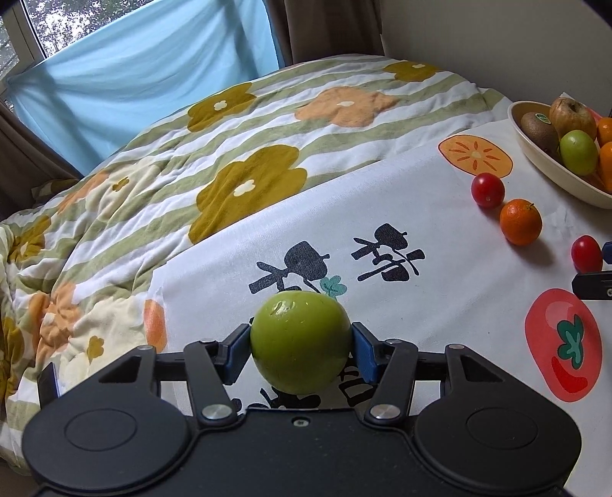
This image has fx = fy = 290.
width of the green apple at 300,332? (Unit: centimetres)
4.8

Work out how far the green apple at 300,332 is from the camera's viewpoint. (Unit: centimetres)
12.3

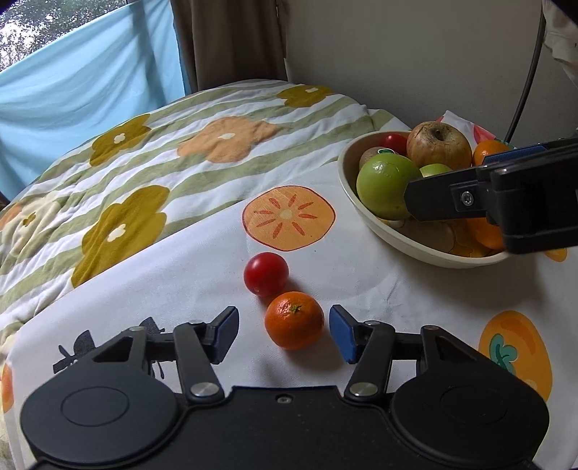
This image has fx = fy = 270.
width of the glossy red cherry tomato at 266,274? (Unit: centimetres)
3.0

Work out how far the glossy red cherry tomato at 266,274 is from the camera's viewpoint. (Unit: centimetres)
18.2

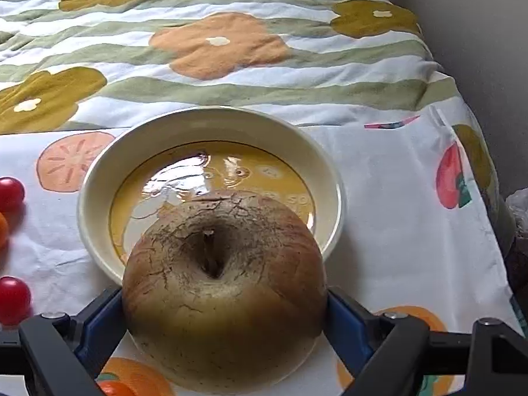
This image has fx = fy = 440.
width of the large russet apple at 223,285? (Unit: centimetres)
5.8

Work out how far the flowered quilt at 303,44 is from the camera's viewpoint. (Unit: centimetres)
88.3

